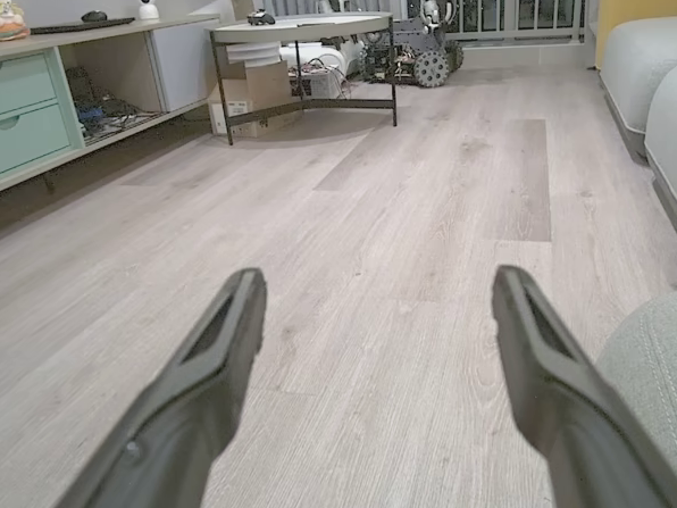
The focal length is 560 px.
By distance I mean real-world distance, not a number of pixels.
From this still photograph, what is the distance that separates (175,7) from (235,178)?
1269 mm

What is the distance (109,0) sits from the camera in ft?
7.701

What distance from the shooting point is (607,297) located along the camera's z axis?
3.601 ft

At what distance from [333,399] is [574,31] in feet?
10.928

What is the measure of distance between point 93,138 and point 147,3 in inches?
32.68

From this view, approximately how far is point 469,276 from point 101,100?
167.0 cm

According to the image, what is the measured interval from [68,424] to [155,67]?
5.152ft

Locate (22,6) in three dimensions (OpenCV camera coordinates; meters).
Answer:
(-1.119, -0.876, 1.986)

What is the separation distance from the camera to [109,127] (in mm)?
2050

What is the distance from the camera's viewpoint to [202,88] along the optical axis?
241.8 centimetres

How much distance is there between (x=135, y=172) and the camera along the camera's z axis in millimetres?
2179

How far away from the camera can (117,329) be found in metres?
1.203

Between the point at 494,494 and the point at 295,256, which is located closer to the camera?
the point at 494,494

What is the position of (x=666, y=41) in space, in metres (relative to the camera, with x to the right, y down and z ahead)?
(1.043, -0.671, 1.681)

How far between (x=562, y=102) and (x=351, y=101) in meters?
0.967

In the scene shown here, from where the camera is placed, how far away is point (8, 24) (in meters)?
1.817

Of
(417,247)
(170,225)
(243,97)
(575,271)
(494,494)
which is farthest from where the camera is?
(243,97)

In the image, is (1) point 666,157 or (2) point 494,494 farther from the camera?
(1) point 666,157

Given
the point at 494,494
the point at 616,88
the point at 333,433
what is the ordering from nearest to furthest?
1. the point at 494,494
2. the point at 333,433
3. the point at 616,88

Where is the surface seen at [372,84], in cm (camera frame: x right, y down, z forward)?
(20.4, -101.5, 333.2)

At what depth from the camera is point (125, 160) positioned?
2.309 metres

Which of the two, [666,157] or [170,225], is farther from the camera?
[170,225]

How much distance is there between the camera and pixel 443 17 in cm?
309.6
